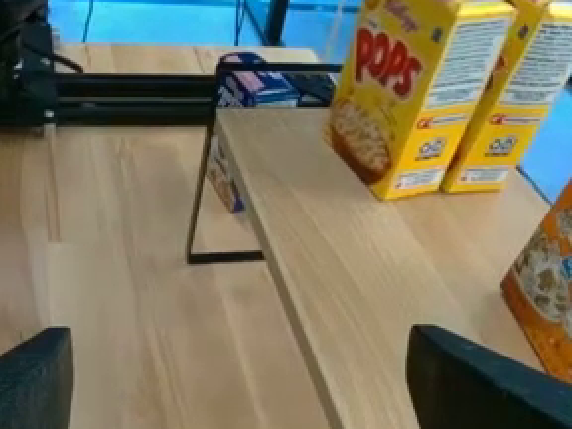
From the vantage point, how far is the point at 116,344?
17.89 inches

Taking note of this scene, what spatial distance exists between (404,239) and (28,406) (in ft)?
1.043

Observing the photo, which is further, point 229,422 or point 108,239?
point 108,239

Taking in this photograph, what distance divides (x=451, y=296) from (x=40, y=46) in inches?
21.48

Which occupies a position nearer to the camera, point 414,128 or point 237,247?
point 414,128

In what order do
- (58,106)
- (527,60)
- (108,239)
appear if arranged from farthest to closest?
(58,106)
(108,239)
(527,60)

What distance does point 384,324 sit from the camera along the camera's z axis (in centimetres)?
32.5

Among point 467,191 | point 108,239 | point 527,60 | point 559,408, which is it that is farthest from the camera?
point 108,239

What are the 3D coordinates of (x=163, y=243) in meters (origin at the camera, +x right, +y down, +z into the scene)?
(-0.106, 0.025, 0.546)

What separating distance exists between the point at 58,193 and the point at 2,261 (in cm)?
9.8

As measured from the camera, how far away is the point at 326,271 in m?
0.346

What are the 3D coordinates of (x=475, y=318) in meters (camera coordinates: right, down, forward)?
(0.094, 0.053, 0.343)

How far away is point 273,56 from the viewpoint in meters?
0.857

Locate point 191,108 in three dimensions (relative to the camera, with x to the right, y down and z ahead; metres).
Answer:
(-0.104, -0.115, 0.697)

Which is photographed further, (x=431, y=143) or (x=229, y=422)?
(x=229, y=422)

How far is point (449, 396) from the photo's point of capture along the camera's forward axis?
95 mm

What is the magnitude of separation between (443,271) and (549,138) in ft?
8.450

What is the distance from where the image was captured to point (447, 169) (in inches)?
16.49

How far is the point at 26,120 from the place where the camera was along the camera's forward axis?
60.7cm

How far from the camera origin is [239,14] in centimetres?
291.8

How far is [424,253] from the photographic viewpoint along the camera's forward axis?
375 mm

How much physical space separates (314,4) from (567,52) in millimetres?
2972

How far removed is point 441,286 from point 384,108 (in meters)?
0.107
